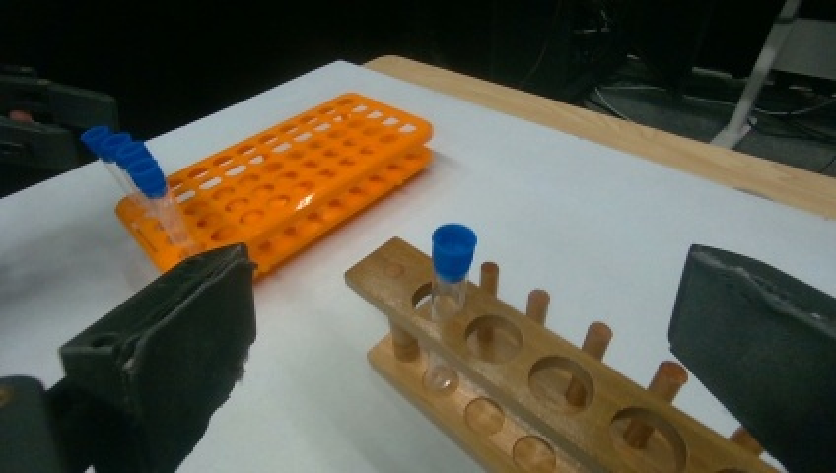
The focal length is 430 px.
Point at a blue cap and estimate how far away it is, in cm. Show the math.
Position in the image: (454, 237)
Opposite edges: (454, 223), (454, 280)
Apparent span = 280 - 223 = 57 px
Real span: about 2.1 cm
Distance from the camera = focal length * real span / apparent span = 430 * 2.1 / 57 = 15.8 cm
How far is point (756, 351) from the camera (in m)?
0.067
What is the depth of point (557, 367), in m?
0.166
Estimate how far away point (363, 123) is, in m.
0.398
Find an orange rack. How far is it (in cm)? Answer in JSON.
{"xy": [282, 186], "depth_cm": 33.1}
